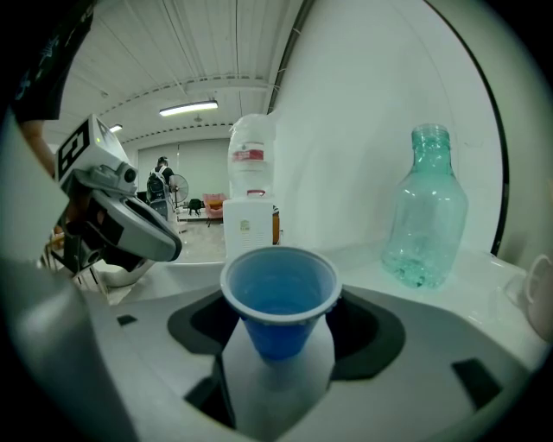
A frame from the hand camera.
Operator: How far is the surface at (393, 190) from the surface at (327, 172) (inches)? Digits only.
Robot: 15.2
Operator: Which one is less deep in the scene, the surface at (341, 156) or the surface at (326, 151)?
Robot: surface at (341, 156)
Operator: Can you tell me whether the cup seen at (279, 297) or the surface at (199, 240) is closer to the camera?
Robot: cup seen at (279, 297)
